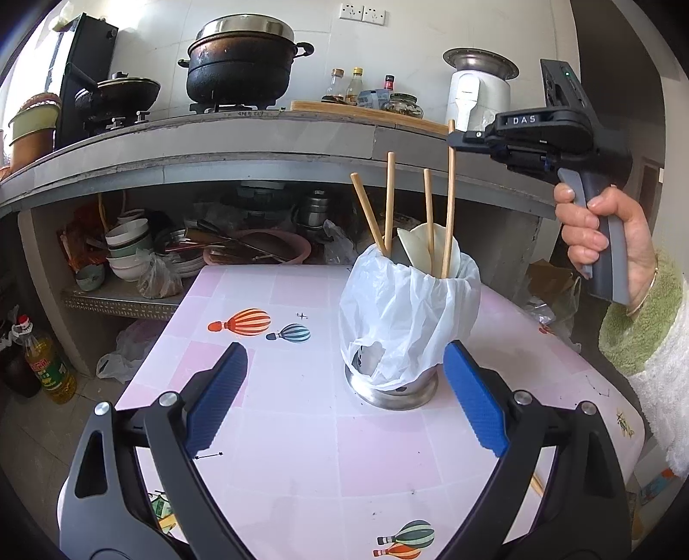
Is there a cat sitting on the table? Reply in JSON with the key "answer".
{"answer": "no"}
camera distance: the spot seen at x=420, y=250 less than the holder seen at x=409, y=318? Reply YES or NO.
NO
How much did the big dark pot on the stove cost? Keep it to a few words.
Can't tell from the photo.
Estimate the real-world distance between the spot seen at x=420, y=250 and the pink desk seen at x=267, y=413. Tell me briefly.
approx 23.0cm
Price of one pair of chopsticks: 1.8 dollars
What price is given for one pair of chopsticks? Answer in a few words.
1.8 dollars
Does the spot at pixel x=279, y=328 lie farther from the camera than the spot at pixel x=417, y=429? Reply YES or NO.
YES
What's the distance from my viewpoint to the pink desk seen at x=267, y=413? Answer in a sentence.
It's roughly 24.3cm from the lens.
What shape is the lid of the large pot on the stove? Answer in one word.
Round
